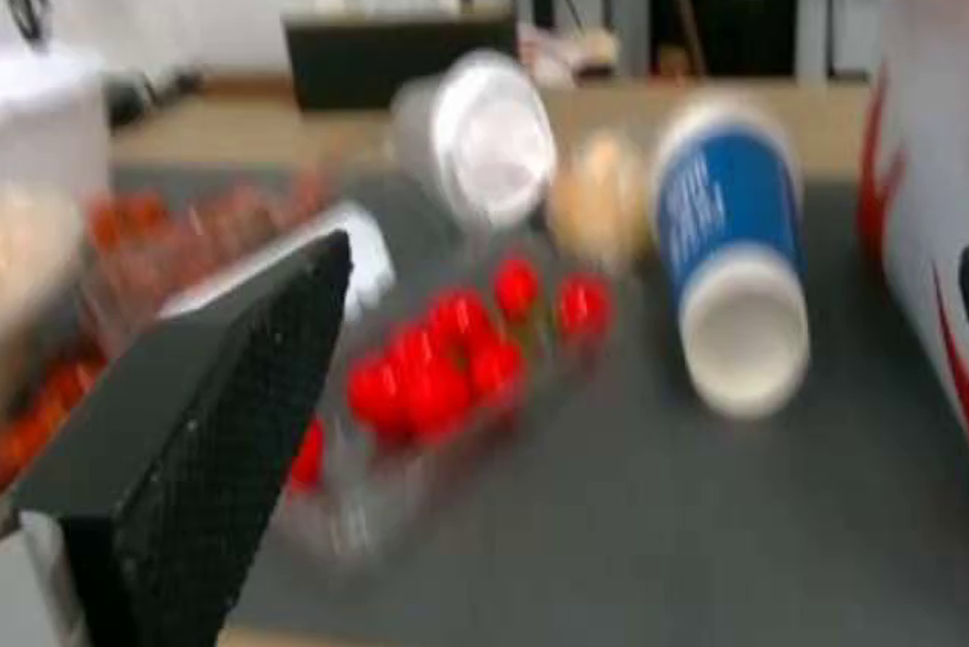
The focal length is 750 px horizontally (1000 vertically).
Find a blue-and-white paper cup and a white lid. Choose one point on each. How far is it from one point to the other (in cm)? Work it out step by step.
Blue-and-white paper cup: pixel (727, 174), depth ≈ 38.0 cm
White lid: pixel (742, 309), depth ≈ 33.7 cm
Gap across the image ≈ 4.8 cm
Depth gap = 38.0 − 33.7 = 4.3 cm
Distance = √(gap across the image² + depth gap²) = √(4.8² + 4.3²) = 6.4 cm
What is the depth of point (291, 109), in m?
0.827
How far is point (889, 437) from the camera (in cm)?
33.7
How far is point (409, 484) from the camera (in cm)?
29.6
